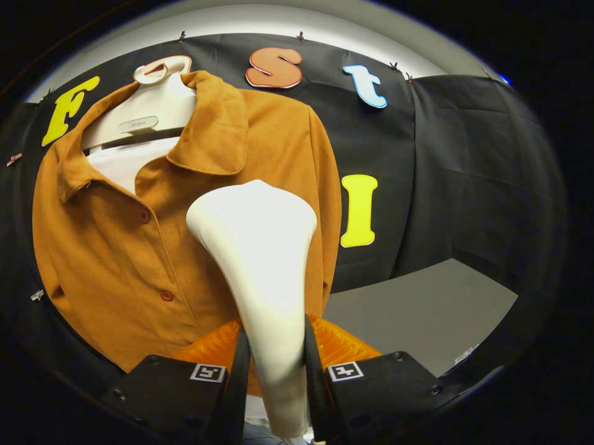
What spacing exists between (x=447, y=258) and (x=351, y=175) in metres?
0.667

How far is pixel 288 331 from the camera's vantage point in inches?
4.01

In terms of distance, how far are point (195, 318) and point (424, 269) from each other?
1.691 feet

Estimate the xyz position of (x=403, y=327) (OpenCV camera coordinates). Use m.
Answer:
(0.192, 0.203, 0.271)

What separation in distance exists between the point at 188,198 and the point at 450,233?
103.6 centimetres

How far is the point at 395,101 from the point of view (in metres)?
0.718

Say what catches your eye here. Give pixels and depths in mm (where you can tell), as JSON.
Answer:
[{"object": "grey tabletop", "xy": [422, 308], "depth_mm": 307}, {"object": "white hanger form", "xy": [143, 114]}, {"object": "garment steamer", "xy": [260, 259]}, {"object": "brown shirt", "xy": [124, 259], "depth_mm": 149}]

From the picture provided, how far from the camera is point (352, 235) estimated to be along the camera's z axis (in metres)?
0.817

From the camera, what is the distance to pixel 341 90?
24.44 inches

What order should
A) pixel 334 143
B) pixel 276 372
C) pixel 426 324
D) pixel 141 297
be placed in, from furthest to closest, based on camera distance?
pixel 334 143 > pixel 426 324 > pixel 141 297 > pixel 276 372

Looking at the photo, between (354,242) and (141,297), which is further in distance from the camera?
(354,242)

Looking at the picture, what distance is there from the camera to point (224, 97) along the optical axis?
0.161 m

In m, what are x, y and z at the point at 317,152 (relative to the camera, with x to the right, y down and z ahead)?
(0.025, -0.093, 0.223)

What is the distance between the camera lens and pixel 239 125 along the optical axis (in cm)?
17.3

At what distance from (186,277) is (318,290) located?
0.491ft

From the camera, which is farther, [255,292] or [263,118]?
[263,118]

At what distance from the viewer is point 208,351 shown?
76mm

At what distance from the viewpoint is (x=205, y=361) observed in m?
0.067
